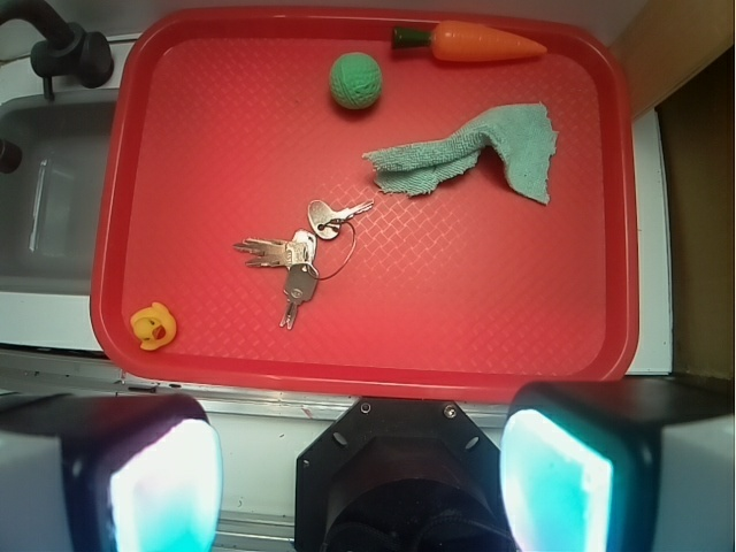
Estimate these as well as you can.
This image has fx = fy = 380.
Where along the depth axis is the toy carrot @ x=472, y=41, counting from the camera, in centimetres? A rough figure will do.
30 centimetres or so.

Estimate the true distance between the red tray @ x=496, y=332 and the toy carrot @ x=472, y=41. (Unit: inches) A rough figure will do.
About 9 inches.

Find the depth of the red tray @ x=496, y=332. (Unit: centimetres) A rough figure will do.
I'd estimate 30 centimetres.

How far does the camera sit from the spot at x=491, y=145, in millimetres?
Approximately 295 millimetres.

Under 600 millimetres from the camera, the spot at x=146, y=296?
yes

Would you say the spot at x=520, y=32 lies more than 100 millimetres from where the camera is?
yes

